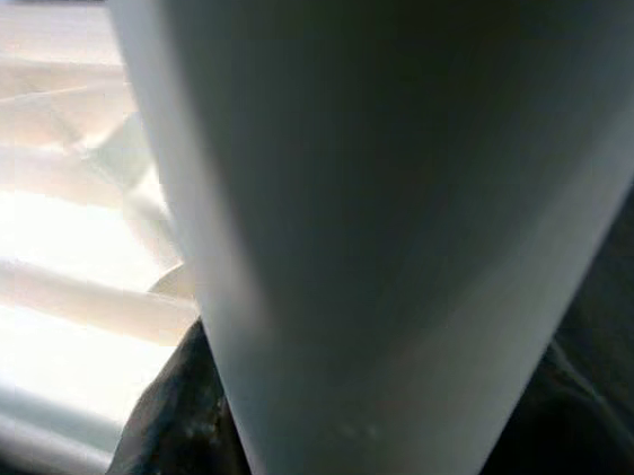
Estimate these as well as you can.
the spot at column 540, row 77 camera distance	4.1 cm.
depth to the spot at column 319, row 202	4.6 cm.
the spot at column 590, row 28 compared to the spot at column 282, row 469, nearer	The spot at column 590, row 28.
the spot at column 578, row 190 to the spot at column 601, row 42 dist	1.6 cm.
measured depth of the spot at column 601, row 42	4.1 cm.
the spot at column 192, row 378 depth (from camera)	6.3 cm.
